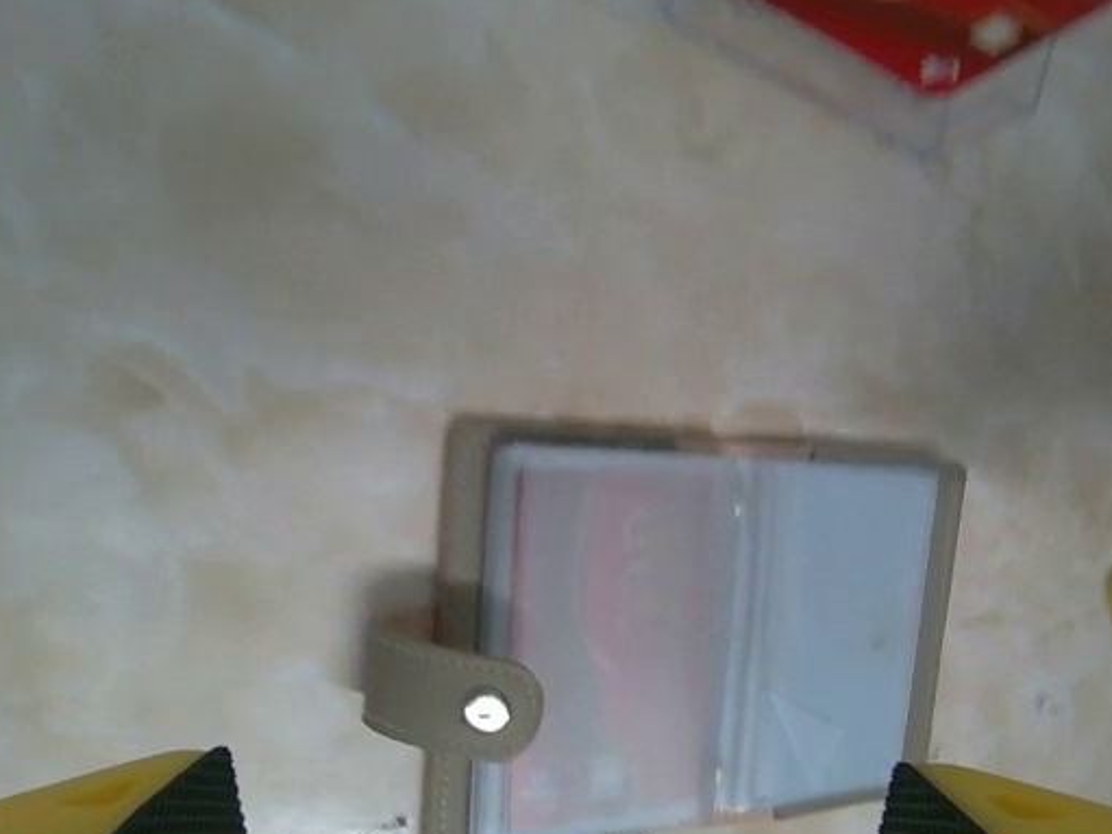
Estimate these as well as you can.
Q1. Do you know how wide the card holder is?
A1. approximately 4.0 in

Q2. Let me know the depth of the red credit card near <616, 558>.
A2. approximately 8.1 in

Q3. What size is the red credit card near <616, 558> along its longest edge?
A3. approximately 3.6 in

